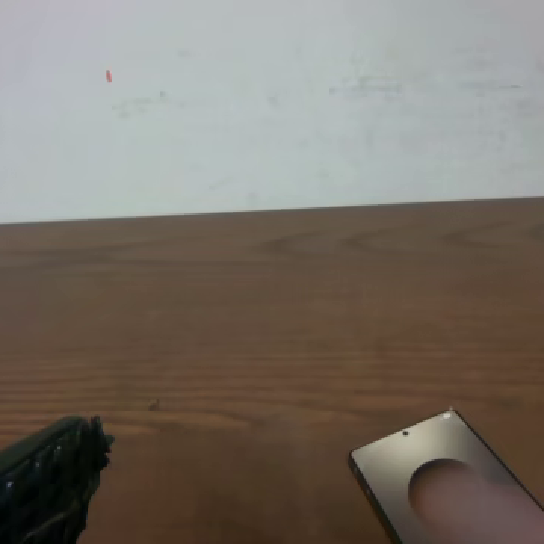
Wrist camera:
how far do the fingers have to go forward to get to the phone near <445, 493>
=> Close to 11.4 centimeters.
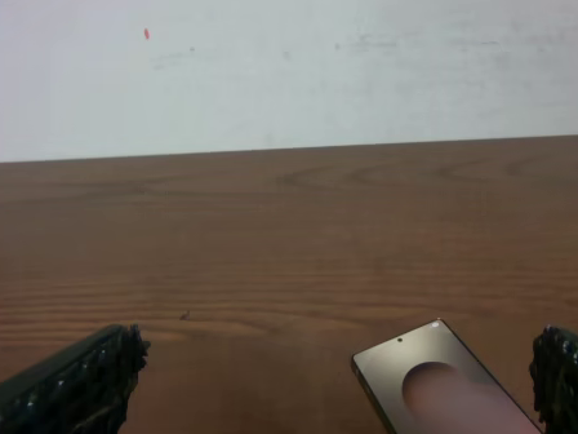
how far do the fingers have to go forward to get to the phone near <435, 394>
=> Close to 11.1 centimeters.
